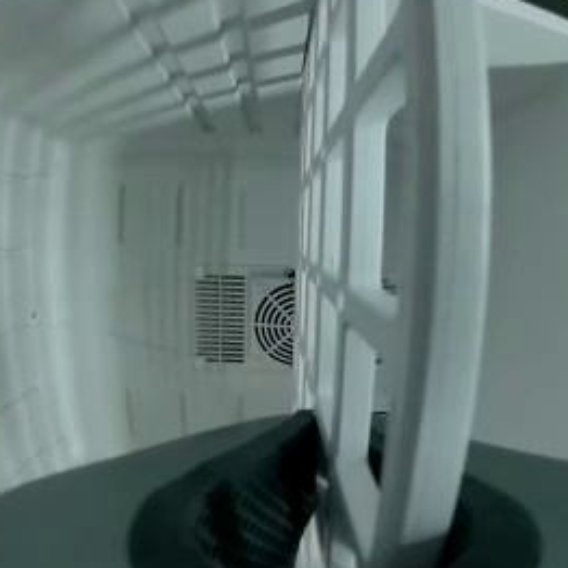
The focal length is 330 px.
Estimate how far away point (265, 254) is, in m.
0.307
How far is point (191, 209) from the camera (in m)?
0.300
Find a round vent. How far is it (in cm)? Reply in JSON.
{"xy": [276, 313], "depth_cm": 30.6}
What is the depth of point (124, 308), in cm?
29.9
